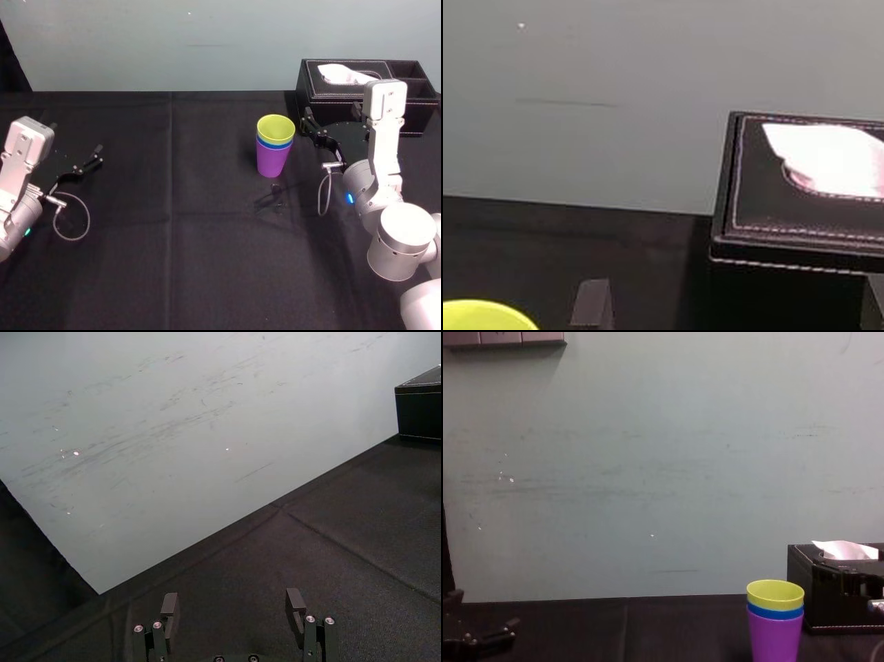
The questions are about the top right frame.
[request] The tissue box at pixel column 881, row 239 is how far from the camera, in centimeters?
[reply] 26.4
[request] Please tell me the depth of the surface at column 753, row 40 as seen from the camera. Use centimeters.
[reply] 62.7
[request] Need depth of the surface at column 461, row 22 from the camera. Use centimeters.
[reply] 66.7
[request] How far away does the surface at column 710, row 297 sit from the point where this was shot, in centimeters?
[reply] 28.1
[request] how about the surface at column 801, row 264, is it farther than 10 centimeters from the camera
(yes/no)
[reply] Yes
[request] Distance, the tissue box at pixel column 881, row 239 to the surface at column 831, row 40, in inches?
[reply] 15.4
